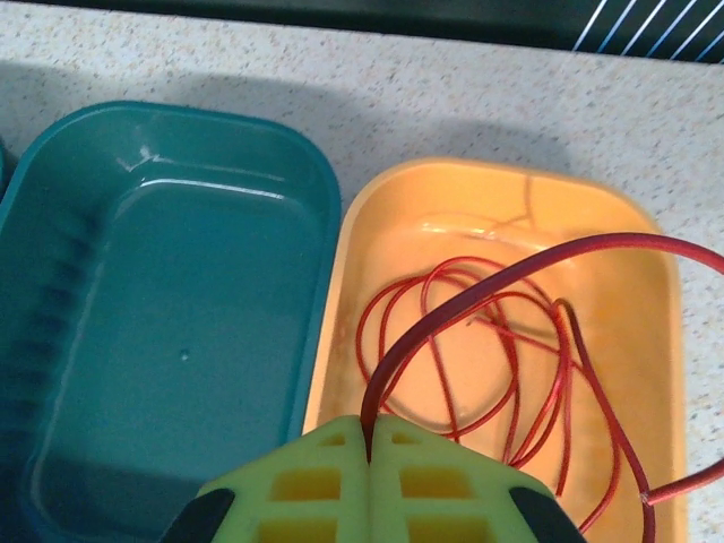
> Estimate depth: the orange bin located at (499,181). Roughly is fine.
23 cm
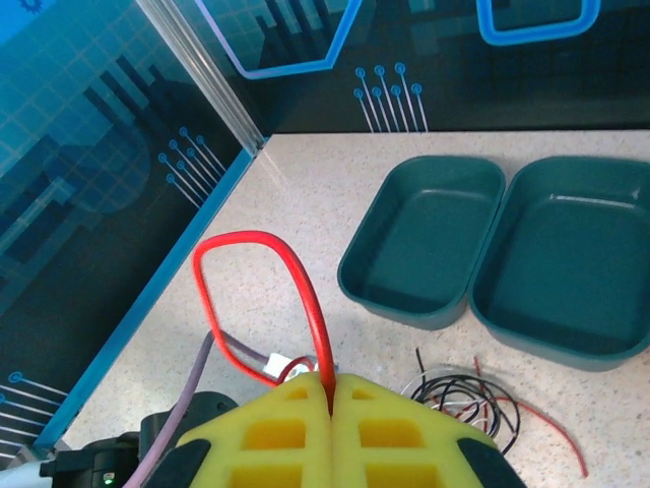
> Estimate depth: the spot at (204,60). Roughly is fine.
79 cm
